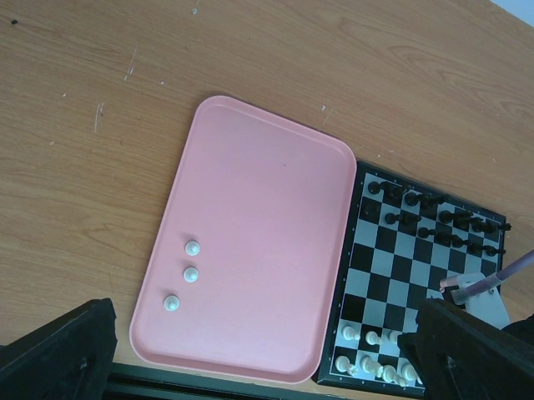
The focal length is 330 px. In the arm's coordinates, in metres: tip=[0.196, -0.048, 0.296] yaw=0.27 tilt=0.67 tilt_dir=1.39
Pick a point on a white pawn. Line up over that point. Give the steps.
White pawn: at (344, 366)
Going straight down, the gripper lands at: (183, 272)
Gap right in the picture ≈ 0.188 m
Gap up in the picture ≈ -0.111 m
Picture right, in the arm's axes = (cos(yaw), sin(yaw)) = (cos(0.27), sin(0.27)) = (0.964, 0.267)
Picture up, in the arm's axes = (-sin(yaw), cos(yaw)) = (-0.267, 0.964)
Move = gap right · picture right + gap up · picture up = 0.188 · (0.964, 0.267) + (-0.111) · (-0.267, 0.964) = (0.211, -0.057) m
Target = tip + move = (0.196, -0.048) + (0.211, -0.057) = (0.407, -0.105) m
Distance to move = √(0.211² + (-0.057)²) = 0.219 m
Lined up already (within 0.02 m)? 0.219 ≥ 0.02, so no
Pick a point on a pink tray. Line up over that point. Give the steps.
Pink tray: at (262, 191)
Going straight down, the gripper lands at: (183, 272)
Gap right in the picture ≈ 0.092 m
Gap up in the picture ≈ 0.095 m
Picture right, in the arm's axes = (cos(yaw), sin(yaw)) = (cos(0.27), sin(0.27)) = (0.964, 0.267)
Picture up, in the arm's axes = (-sin(yaw), cos(yaw)) = (-0.267, 0.964)
Move = gap right · picture right + gap up · picture up = 0.092 · (0.964, 0.267) + 0.095 · (-0.267, 0.964) = (0.063, 0.116) m
Target = tip + move = (0.196, -0.048) + (0.063, 0.116) = (0.259, 0.068) m
Distance to move = √(0.063² + 0.116²) = 0.132 m
Lined up already (within 0.02 m)? 0.132 ≥ 0.02, so no
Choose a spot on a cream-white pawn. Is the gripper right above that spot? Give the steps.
Cream-white pawn: at (371, 367)
Going straight down, the gripper lands at: (183, 272)
Gap right in the picture ≈ 0.222 m
Gap up in the picture ≈ -0.114 m
Picture right, in the arm's axes = (cos(yaw), sin(yaw)) = (cos(0.27), sin(0.27)) = (0.964, 0.267)
Picture up, in the arm's axes = (-sin(yaw), cos(yaw)) = (-0.267, 0.964)
Move = gap right · picture right + gap up · picture up = 0.222 · (0.964, 0.267) + (-0.114) · (-0.267, 0.964) = (0.244, -0.051) m
Target = tip + move = (0.196, -0.048) + (0.244, -0.051) = (0.440, -0.099) m
Distance to move = √(0.244² + (-0.051)²) = 0.249 m
Lined up (within 0.02 m)? 0.249 ≥ 0.02, so no
